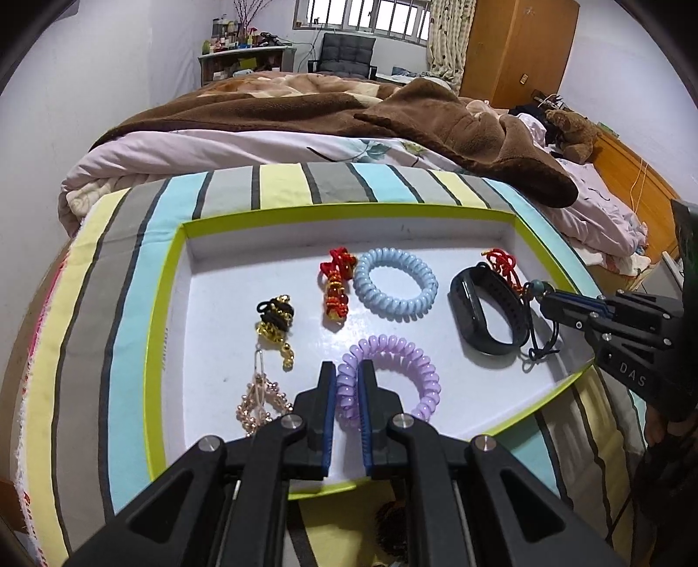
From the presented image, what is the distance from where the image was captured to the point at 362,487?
10.1 centimetres

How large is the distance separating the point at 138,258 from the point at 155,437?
0.479ft

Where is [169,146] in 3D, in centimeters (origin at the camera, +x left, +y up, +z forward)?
(31.2, 27.4, 34.3)

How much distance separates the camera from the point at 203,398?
0.114m

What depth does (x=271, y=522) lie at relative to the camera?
39mm

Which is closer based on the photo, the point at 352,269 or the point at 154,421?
the point at 154,421

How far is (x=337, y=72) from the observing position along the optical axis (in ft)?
5.275

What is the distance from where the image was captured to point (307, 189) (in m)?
0.223

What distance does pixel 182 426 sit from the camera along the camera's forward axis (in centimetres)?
10.2

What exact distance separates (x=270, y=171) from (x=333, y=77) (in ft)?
3.067

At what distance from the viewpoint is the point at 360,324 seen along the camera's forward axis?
152mm

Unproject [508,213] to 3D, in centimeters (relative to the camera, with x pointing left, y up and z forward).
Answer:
(-15.2, 8.0, 20.6)

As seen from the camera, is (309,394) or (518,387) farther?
(518,387)

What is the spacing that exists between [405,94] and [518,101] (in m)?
1.554

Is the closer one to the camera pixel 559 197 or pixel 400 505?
pixel 400 505

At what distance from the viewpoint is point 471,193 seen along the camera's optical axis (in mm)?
286

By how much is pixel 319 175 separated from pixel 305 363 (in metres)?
0.191
